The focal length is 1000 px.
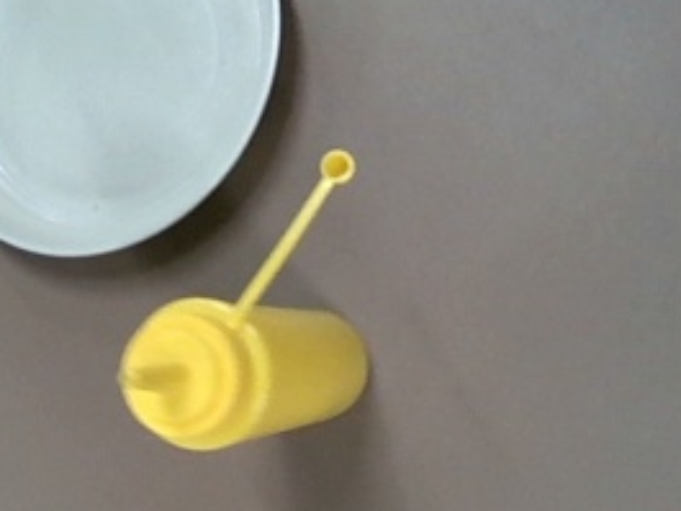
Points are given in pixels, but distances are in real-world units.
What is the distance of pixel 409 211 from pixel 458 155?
0.103 ft

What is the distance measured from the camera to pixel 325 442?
0.427 meters

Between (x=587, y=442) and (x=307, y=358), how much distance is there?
12.5cm

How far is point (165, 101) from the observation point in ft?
1.527

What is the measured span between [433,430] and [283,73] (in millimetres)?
173

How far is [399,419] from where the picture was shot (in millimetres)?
420

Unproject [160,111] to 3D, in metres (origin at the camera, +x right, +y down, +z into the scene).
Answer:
(-0.086, -0.068, 0.465)

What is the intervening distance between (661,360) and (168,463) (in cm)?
21.3

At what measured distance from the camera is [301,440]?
1.411 feet

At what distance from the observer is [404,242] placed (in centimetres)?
43.1

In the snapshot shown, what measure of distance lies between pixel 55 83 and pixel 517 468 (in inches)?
11.11

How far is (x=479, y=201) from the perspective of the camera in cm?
42.5

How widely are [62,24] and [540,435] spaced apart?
0.298 meters

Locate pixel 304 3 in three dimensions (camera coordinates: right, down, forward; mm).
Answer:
(-17, -116, 459)

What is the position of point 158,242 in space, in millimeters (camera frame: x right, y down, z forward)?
(-86, -6, 462)

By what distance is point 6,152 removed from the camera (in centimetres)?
48.3

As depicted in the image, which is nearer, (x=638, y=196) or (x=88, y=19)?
(x=638, y=196)

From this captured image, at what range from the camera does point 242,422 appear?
11.95 inches

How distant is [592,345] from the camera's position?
1.333ft

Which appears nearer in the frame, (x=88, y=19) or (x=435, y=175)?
(x=435, y=175)
